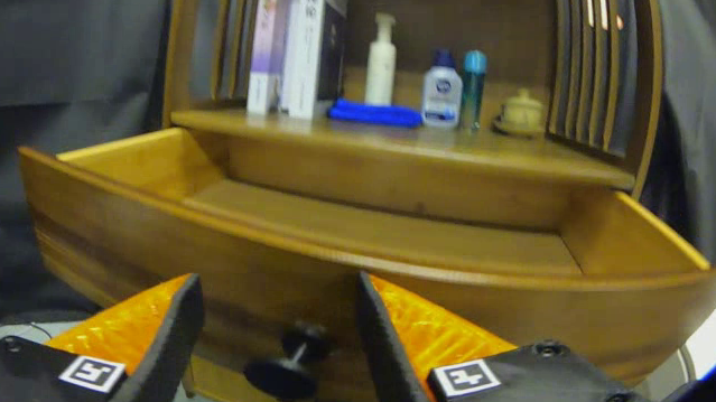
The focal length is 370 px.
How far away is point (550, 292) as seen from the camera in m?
0.150

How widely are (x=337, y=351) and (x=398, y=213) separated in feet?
1.011

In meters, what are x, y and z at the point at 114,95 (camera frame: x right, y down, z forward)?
(-0.624, -0.292, 0.759)

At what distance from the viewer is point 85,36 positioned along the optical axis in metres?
0.653

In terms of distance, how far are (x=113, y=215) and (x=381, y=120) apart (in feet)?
1.314

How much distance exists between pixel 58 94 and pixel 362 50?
745 millimetres

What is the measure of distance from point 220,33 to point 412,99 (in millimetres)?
372

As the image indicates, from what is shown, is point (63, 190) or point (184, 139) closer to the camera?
point (63, 190)

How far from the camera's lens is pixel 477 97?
547mm

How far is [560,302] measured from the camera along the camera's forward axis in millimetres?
151

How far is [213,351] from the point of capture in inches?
8.63

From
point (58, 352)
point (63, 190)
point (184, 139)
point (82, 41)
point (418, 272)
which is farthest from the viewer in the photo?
point (82, 41)

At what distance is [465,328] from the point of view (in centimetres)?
11.6

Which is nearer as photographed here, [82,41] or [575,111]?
[575,111]

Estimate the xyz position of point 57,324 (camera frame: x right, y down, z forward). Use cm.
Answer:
(-90.7, 52.6, 82.6)

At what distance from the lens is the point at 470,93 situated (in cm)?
54.6

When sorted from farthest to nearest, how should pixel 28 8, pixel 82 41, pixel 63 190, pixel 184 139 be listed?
1. pixel 82 41
2. pixel 28 8
3. pixel 184 139
4. pixel 63 190

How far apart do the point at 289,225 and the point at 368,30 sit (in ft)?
1.524

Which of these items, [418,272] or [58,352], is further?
[418,272]

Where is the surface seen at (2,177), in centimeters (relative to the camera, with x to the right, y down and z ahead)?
(-85.6, -1.1, 58.7)

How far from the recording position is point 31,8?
48.8cm

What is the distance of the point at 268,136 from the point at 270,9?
0.796ft

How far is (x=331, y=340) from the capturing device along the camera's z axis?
184 mm
